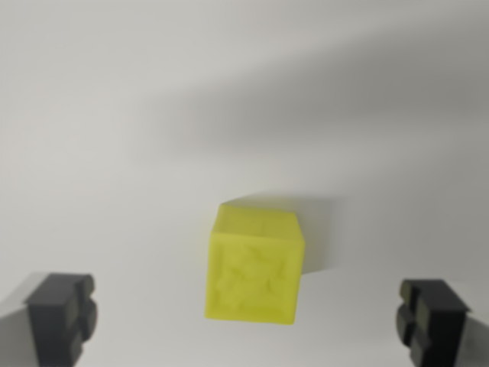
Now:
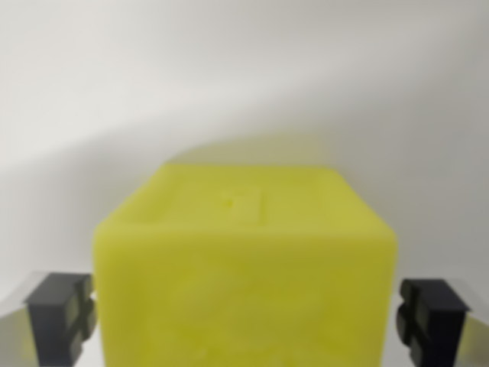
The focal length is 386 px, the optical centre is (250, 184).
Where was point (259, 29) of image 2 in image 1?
[264, 154]
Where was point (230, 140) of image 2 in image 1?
[248, 197]
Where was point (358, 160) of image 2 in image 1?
[303, 209]
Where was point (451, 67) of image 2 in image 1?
[343, 175]
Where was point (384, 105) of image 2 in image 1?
[315, 187]
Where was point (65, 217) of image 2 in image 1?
[171, 224]
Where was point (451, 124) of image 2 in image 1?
[343, 197]
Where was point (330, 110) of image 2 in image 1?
[292, 188]
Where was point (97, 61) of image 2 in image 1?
[195, 161]
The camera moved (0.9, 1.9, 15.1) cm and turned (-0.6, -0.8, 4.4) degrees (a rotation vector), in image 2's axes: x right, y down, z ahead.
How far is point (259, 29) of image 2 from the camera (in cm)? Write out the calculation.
Same point in image 1: (264, 154)
Lens distortion: small
Corrected for the turn = (264, 154) rotated by (0.6, 0.8, -4.4) degrees = (267, 149)
Shift in y = 149 - 29 = 120 px
Pixels from centre = 149 - 184 = -35 px
Depth = (focal length × move down - pixels from centre × move ahead) / shift = (386 × 1.9 - (-35) × 15.1) / 120 = (733.4 - (-528.5)) / 120 = 1261.9 / 120 = 10.5 cm
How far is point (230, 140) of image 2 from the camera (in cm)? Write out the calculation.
Same point in image 1: (248, 197)
Lens distortion: small
Corrected for the turn = (248, 197) rotated by (0.6, 0.8, -4.4) degrees = (254, 193)
Shift in y = 193 - 140 = 53 px
Pixels from centre = 193 - 184 = 9 px
Depth = (focal length × move down - pixels from centre × move ahead) / shift = (386 × 1.9 - 9 × 15.1) / 53 = (733.4 - 135.9) / 53 = 597.5 / 53 = 11.3 cm
